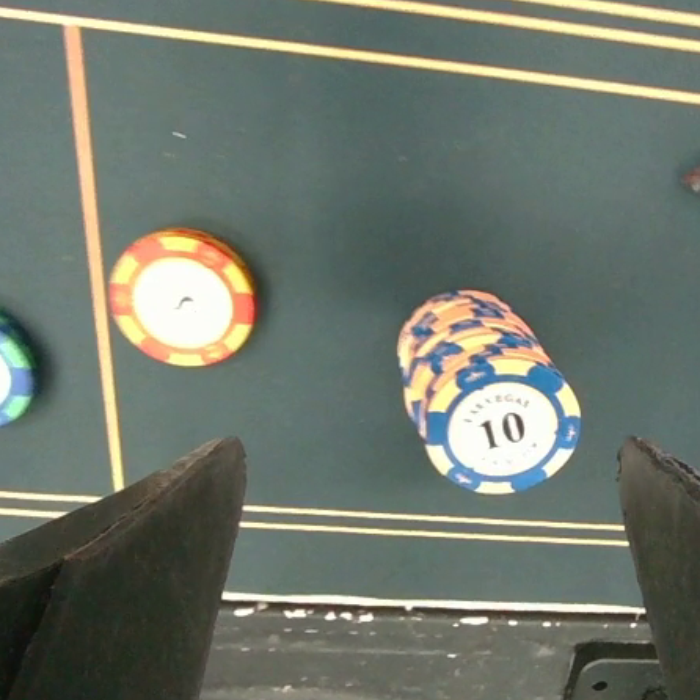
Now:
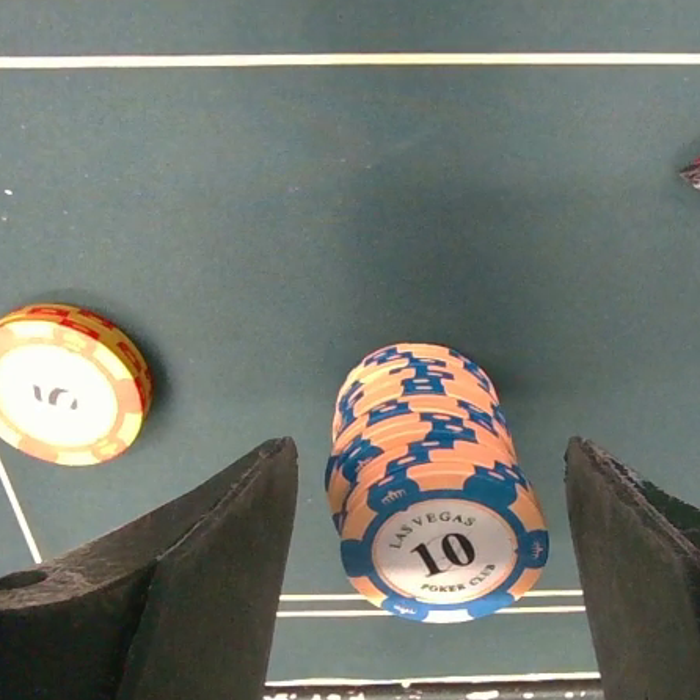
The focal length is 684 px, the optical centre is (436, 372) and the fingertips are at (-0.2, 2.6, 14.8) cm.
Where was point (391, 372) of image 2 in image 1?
[459, 305]
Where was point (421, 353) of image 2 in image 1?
[479, 296]
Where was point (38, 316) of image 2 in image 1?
[184, 234]
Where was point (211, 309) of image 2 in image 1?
[316, 246]
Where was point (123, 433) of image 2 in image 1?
[230, 341]
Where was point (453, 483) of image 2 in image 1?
[520, 370]
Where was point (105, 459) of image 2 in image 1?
[210, 362]
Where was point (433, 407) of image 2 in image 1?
[499, 324]
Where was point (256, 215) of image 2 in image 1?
[364, 177]
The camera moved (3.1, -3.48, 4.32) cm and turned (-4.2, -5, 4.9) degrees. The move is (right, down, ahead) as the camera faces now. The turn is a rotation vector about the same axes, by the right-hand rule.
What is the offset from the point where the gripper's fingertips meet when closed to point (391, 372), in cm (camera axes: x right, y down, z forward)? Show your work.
In image 1: (459, 305)
Lens distortion: small
With the camera's turn undone = (459, 305) rotated by (4.2, 5, -4.9) degrees = (511, 249)
Disparity in y = 249 − 372 = -123 px
Pixels from centre = 249 − 372 = -123 px
Depth = (focal length × move down − pixels from centre × move ahead) / disparity = (684 × (-3.48) − (-123) × 4.32) / (-123) = (-2380.32 − (-531.36)) / (-123) = -1848.96 / (-123) = 15.0 cm
Right of the camera = (x − centre x) × depth / focal length = (391 − 436) × 15.0 / 684 = -1.0 cm
Down from the camera = (y − centre y) × depth / focal length = (372 − 372) × 15.0 / 684 = 0.0 cm
From the fingertips = (right, down, depth) − fingertips = (-1.0, 0.0, 15.0) − (-0.2, 2.6, 14.8) = (-0.8, -2.6, 0.2) cm
Between the fingers? no
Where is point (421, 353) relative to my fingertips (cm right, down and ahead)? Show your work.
In image 1: (479, 296)
Lens distortion: small
With the camera's turn undone = (479, 296) rotated by (4.2, 5, -4.9) degrees = (531, 238)
Disparity in y = 238 − 353 = -115 px
Pixels from centre = 238 − 372 = -134 px
Depth = (focal length × move down − pixels from centre × move ahead) / disparity = (684 × (-3.48) − (-134) × 4.32) / (-115) = (-2380.32 − (-578.88)) / (-115) = -1801.44 / (-115) = 15.7 cm
Right of the camera = (x − centre x) × depth / focal length = (421 − 436) × 15.7 / 684 = -0.3 cm
Down from the camera = (y − centre y) × depth / focal length = (353 − 372) × 15.7 / 684 = -0.4 cm
From the fingertips = (right, down, depth) − fingertips = (-0.3, -0.4, 15.7) − (-0.2, 2.6, 14.8) = (-0.1, -3.0, 0.9) cm
Between the fingers? no
